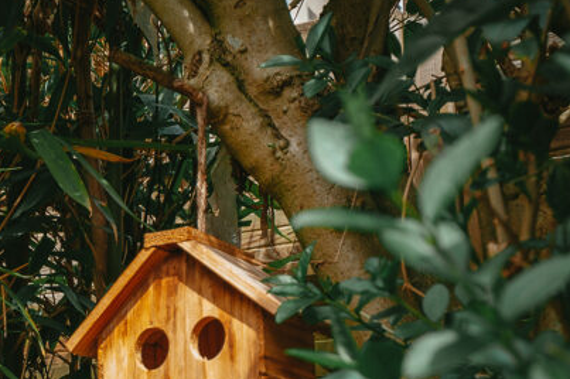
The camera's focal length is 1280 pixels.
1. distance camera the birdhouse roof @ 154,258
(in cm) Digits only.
115.9
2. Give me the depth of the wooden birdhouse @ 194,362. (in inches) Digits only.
44.6
